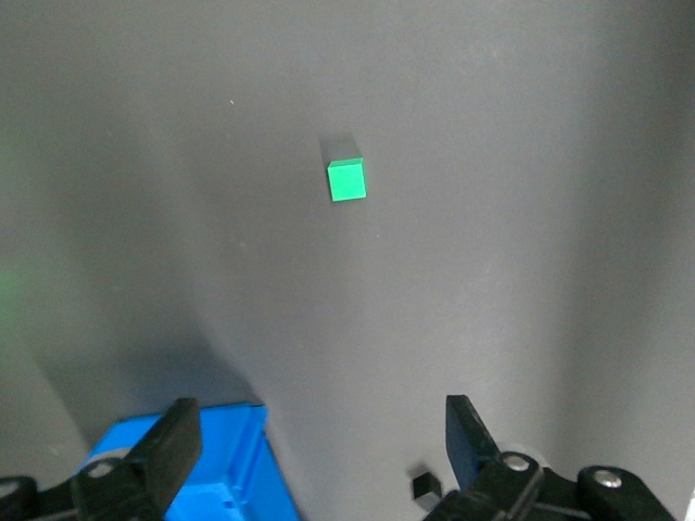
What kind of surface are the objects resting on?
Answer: They are on a plain, smooth grey surface.
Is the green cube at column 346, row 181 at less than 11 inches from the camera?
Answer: No.
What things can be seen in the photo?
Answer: A green cube, a blue bin, a small black block and the black fingers of a gripper are in view.
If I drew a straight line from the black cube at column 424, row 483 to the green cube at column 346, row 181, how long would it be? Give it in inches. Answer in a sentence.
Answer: In the real scene, the black cube at column 424, row 483 and the green cube at column 346, row 181 are separated by 18.9 inches, point to point.
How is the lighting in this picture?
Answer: Dim and uneven, with soft shadows.
